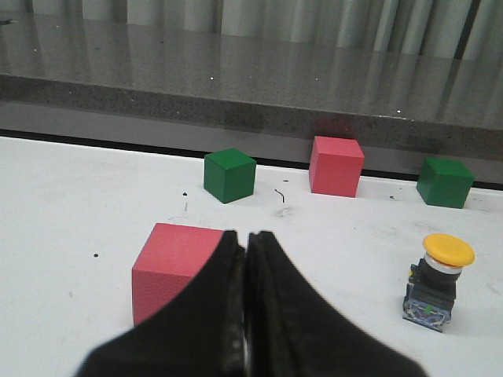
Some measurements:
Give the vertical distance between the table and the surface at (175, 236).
5.9 cm.
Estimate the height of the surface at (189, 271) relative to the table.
6.0 cm.
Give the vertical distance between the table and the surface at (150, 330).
19.7 cm.
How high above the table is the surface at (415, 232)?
0.0 cm.
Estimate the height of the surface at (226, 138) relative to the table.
3.5 cm.
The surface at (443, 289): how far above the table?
4.0 cm.
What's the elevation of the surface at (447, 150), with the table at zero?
5.6 cm.
